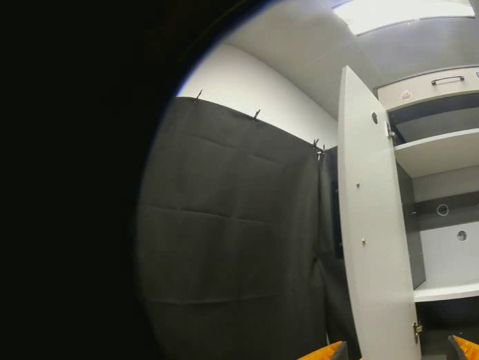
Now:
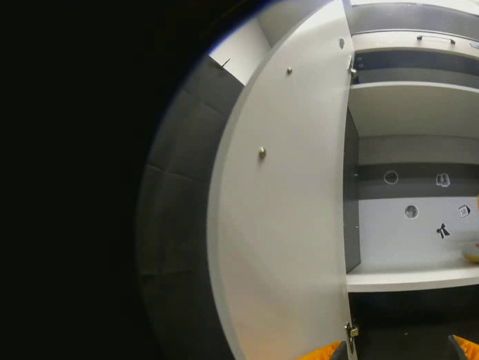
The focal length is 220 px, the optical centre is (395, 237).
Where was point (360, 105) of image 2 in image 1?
[405, 158]
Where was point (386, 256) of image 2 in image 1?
[445, 273]
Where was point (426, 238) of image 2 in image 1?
[475, 255]
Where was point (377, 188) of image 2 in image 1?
[433, 220]
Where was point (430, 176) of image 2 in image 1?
[473, 204]
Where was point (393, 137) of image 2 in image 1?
[439, 174]
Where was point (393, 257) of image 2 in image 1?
[452, 272]
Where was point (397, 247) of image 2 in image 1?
[454, 264]
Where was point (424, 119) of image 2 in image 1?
[459, 158]
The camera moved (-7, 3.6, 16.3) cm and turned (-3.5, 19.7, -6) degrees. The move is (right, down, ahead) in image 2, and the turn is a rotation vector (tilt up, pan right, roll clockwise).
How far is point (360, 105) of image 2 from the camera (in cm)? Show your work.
Match in image 1: (405, 158)
Lens distortion: too large to triangulate
Estimated depth ≈ 44.2 cm
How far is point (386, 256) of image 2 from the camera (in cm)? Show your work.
Match in image 1: (445, 273)
Lens distortion: too large to triangulate
Estimated depth ≈ 58.5 cm
